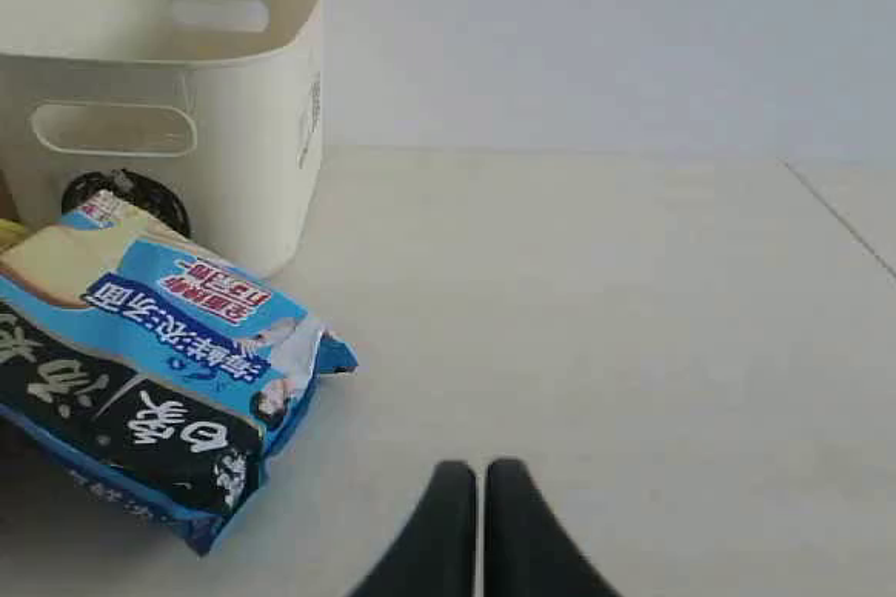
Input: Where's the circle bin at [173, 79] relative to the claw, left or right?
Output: left
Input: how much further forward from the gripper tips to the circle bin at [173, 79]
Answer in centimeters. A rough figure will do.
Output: roughly 29 centimeters
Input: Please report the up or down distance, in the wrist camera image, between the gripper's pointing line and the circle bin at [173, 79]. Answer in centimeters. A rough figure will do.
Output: up by 5 centimeters
